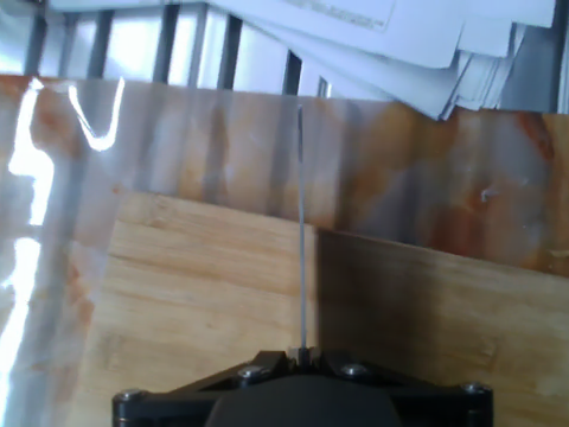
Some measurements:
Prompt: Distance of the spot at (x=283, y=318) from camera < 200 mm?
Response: no

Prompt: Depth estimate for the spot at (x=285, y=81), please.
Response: approximately 323 mm

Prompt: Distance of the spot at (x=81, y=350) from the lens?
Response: approximately 313 mm

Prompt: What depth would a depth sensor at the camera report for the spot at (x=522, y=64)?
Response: approximately 314 mm

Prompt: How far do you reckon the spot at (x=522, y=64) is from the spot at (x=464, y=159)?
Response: approximately 69 mm

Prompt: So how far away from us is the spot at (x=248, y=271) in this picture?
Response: approximately 295 mm

